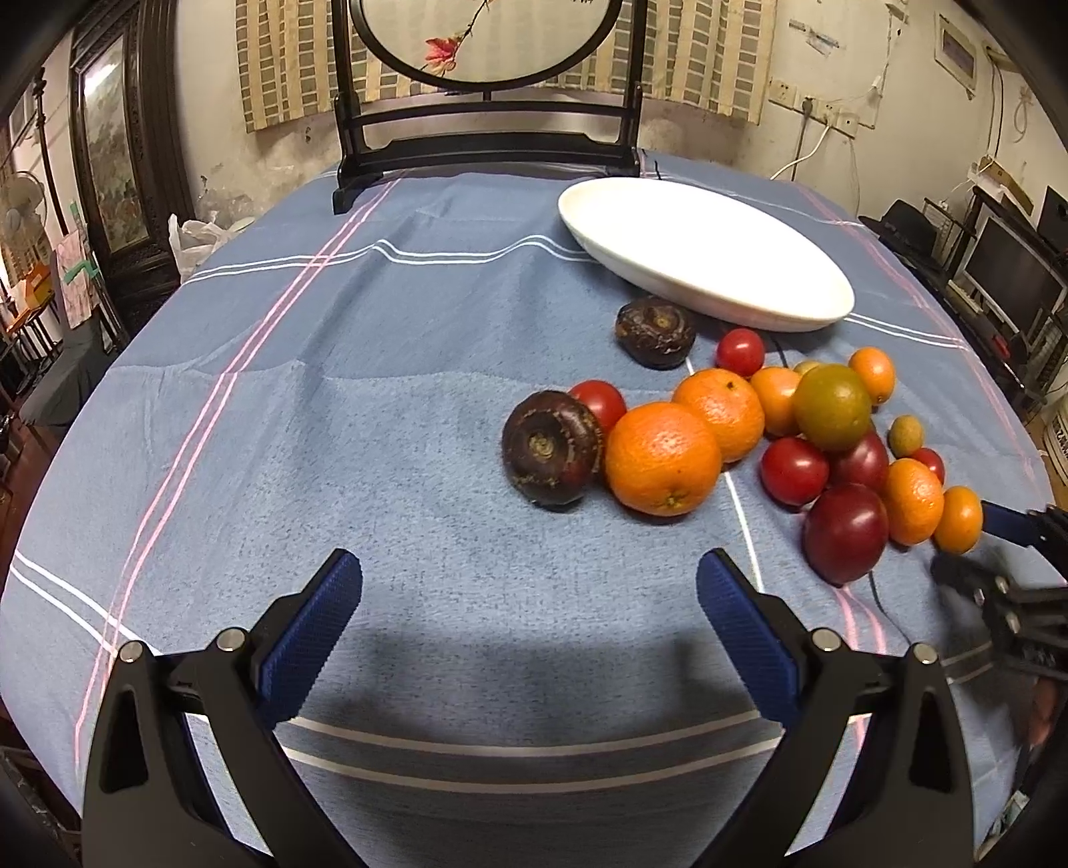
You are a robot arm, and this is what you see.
estimated width of the dark wrinkled fruit at <551, 441> = 4.0 centimetres
the white plate at <699, 248> distance from the dark wrinkled fruit at <551, 441> = 27.3 centimetres
the dark wrinkled fruit at <551, 441> z distance from camera = 14.8 centimetres
